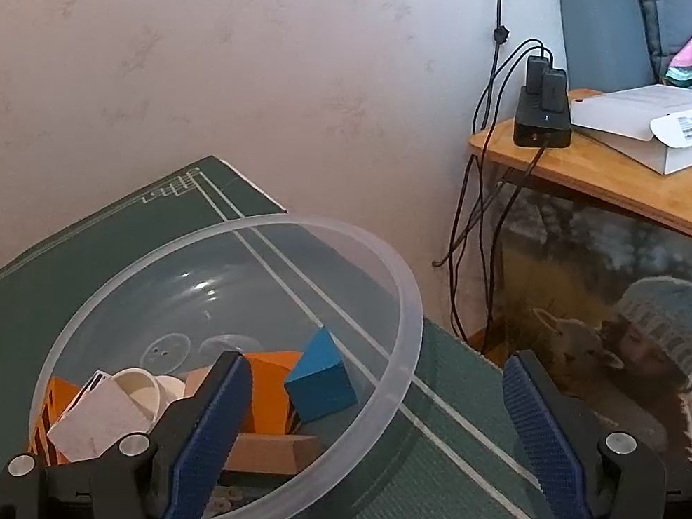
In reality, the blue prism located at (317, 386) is 3 centimeters wide.
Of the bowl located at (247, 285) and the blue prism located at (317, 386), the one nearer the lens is the blue prism.
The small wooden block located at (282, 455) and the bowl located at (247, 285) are 16 centimeters apart.
